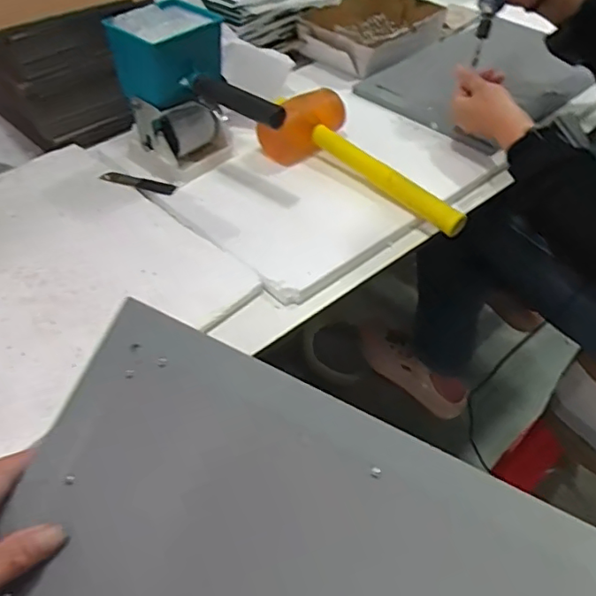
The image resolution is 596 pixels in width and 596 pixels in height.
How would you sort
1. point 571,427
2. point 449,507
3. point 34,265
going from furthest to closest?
point 571,427, point 34,265, point 449,507

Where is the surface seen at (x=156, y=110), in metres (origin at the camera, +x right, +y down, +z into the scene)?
(-0.157, -0.207, 0.654)

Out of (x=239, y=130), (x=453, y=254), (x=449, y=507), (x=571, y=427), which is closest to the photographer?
(x=449, y=507)

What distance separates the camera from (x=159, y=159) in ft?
2.390

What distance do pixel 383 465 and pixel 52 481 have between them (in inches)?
8.62

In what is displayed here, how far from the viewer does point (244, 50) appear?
0.755 m

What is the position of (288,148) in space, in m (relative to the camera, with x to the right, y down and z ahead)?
(-0.012, -0.198, 0.779)

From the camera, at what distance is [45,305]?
1.938 feet

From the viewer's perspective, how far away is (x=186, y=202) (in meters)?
0.692

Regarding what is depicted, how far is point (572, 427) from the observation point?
3.241 feet

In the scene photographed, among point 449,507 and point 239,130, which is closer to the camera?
point 449,507

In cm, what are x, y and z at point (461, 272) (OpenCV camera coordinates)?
(31.1, -4.8, 112.6)

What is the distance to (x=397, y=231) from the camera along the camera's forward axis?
0.681 metres

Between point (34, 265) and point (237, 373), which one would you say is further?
point (34, 265)

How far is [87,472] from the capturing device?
39.6 centimetres

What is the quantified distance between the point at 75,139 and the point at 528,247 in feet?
2.550

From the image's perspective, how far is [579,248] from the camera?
664mm

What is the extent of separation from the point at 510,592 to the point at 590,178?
1.427ft

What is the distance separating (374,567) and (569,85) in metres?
0.847

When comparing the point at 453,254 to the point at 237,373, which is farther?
the point at 453,254

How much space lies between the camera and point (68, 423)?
15.91 inches

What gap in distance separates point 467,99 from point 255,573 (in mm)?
615

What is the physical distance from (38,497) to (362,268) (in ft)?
1.302
